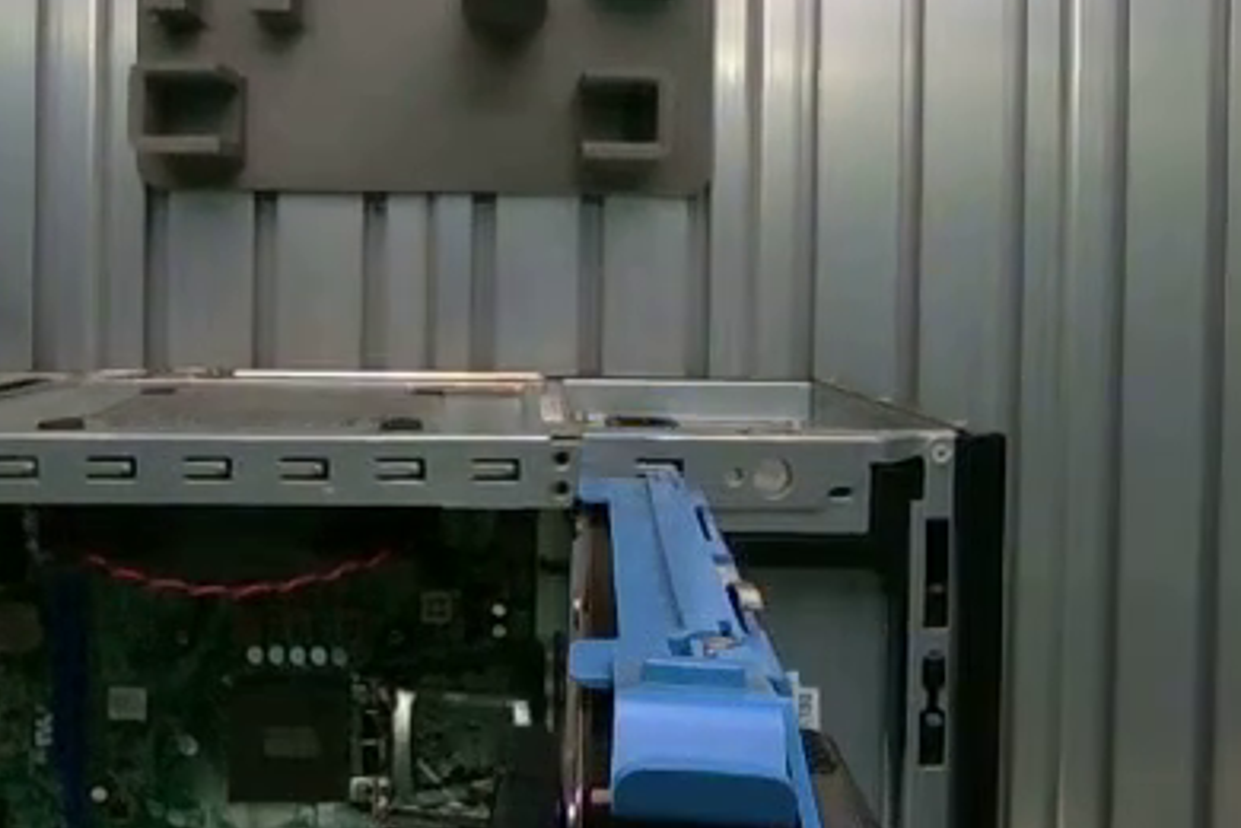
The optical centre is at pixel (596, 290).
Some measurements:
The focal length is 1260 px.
Find the square chip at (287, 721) in the camera frame (x right, y up, z backward) and report its coordinates in centimeters.
(-10.9, -15.2, -44.3)
